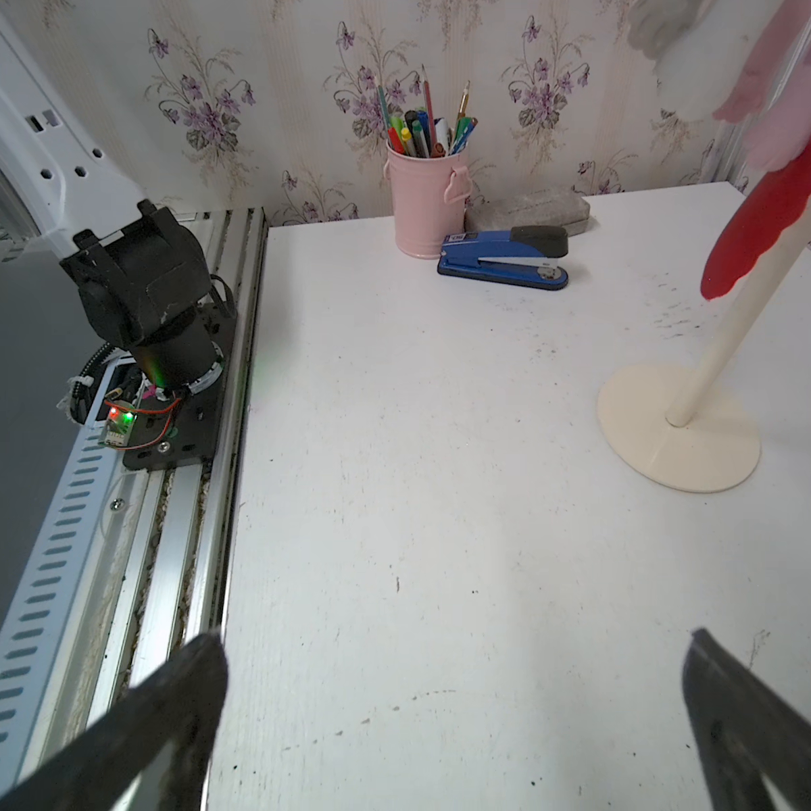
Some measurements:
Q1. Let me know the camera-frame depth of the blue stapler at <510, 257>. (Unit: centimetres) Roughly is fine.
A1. Its depth is about 54 cm.

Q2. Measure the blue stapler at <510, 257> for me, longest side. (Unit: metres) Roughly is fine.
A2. Approximately 0.14 m.

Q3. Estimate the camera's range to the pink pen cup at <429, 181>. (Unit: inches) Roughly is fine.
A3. I'd estimate 20 in.

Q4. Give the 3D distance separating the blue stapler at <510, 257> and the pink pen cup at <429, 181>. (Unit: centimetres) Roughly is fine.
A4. Around 12 cm, point to point.

